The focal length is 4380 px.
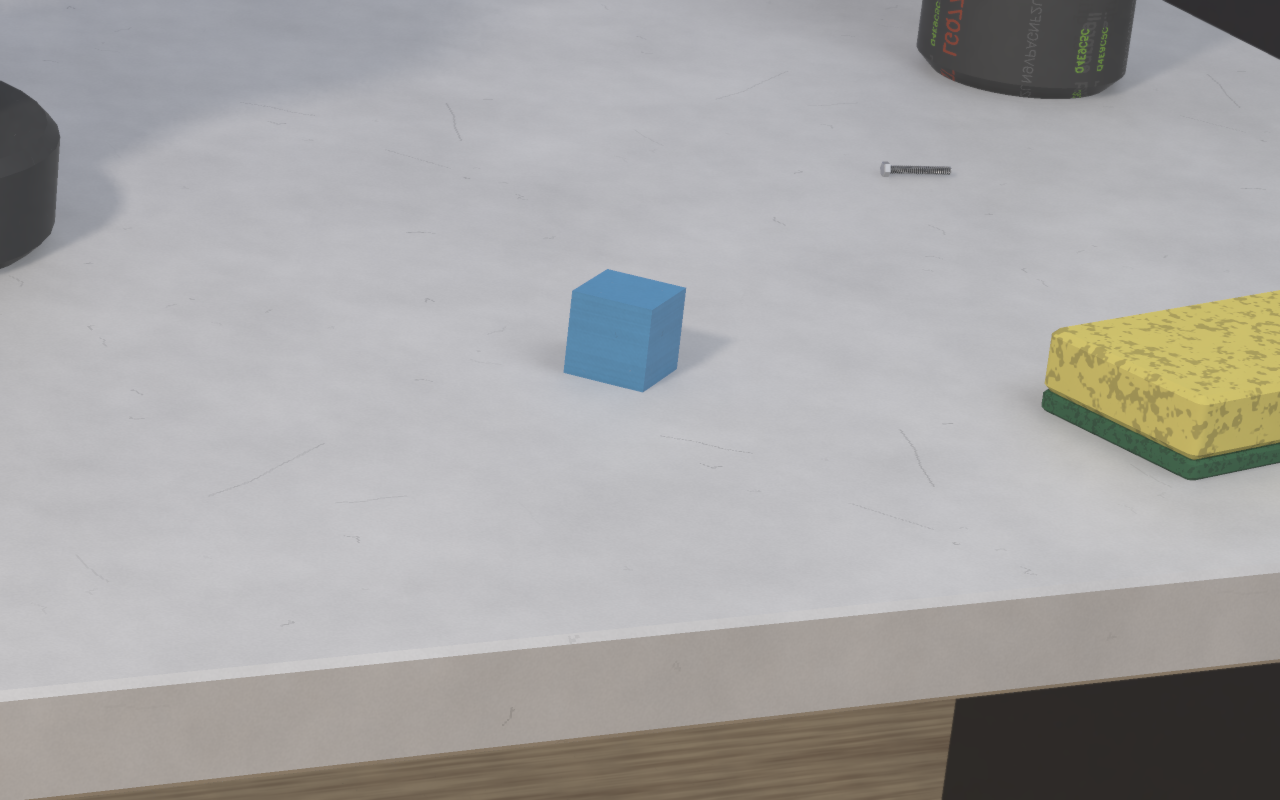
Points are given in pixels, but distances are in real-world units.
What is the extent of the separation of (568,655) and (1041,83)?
0.56 m

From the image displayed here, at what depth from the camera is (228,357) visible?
4.090 ft

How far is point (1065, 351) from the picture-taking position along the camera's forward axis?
126.6cm

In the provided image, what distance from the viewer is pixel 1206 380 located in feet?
4.07

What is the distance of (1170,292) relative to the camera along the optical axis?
1396 millimetres

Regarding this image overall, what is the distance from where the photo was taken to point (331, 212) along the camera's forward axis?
1.38m

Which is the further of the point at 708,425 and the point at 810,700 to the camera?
the point at 708,425

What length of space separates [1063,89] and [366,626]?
58.4 centimetres

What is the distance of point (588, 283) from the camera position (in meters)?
1.26

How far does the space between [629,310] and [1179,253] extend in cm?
26.0

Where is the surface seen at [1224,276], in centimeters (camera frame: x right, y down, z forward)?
(18.9, -4.0, 141.8)

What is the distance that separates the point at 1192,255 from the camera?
1435mm

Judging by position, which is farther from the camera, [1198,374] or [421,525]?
[1198,374]

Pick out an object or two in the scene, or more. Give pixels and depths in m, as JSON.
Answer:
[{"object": "sponge", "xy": [1176, 384], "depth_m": 1.235}]

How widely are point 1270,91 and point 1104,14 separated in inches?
3.50

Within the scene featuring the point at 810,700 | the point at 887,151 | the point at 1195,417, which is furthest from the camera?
the point at 887,151

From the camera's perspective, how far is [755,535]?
1161 millimetres

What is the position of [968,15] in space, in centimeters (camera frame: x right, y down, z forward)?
(11.9, -13.9, 158.7)
